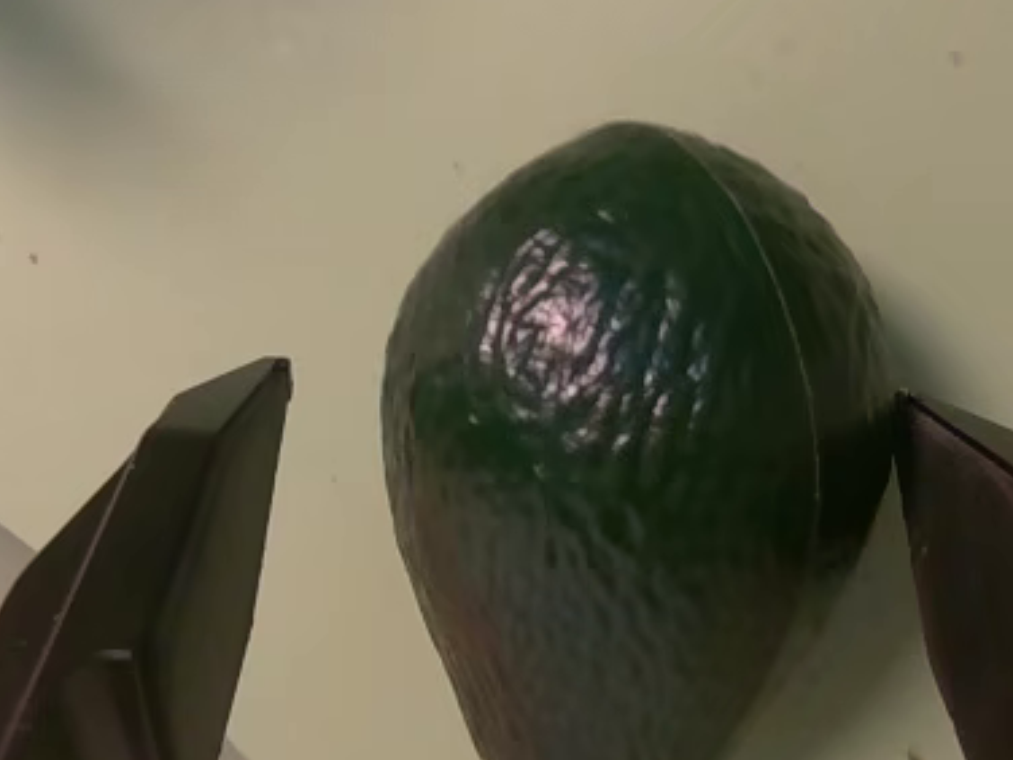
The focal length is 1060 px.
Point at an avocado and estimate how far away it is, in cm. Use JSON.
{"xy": [637, 381], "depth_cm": 10.2}
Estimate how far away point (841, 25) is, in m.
0.14
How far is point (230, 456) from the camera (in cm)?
10.5
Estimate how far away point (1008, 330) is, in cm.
14.0
